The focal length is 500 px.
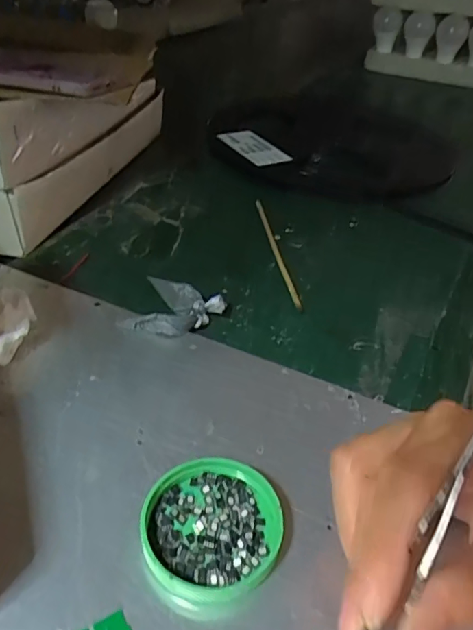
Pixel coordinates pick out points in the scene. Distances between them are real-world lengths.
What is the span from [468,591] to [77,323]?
28.1 cm

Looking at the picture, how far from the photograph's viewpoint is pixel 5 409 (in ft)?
0.953

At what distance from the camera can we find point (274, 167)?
574mm

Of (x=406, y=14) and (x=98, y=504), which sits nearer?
(x=98, y=504)

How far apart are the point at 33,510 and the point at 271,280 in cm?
25.0

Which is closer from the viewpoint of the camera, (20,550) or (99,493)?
(20,550)

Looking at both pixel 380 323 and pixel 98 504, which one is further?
pixel 380 323

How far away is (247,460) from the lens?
0.896 ft

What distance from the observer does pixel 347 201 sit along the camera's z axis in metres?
0.542

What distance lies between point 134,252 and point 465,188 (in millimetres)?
387

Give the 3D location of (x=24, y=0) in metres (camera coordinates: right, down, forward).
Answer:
(-0.470, -0.698, 1.108)

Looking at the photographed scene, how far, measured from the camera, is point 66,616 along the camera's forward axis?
0.680 ft

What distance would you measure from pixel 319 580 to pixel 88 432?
143 millimetres

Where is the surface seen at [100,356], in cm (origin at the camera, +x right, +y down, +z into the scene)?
(-8.9, 2.7, 32.8)

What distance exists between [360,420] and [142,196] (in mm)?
332

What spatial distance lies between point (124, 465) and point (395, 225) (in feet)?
1.154

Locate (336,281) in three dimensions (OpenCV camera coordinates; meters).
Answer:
(0.085, -0.029, 0.423)

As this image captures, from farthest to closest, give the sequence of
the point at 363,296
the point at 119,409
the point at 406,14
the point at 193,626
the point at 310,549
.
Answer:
the point at 406,14 > the point at 363,296 > the point at 119,409 > the point at 310,549 > the point at 193,626

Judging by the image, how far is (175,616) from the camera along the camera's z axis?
8.25 inches

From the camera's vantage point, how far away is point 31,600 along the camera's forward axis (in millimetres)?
212

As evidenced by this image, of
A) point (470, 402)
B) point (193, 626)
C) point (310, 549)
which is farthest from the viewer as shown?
point (470, 402)

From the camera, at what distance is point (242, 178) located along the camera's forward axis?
22.07 inches

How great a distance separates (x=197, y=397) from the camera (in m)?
0.303
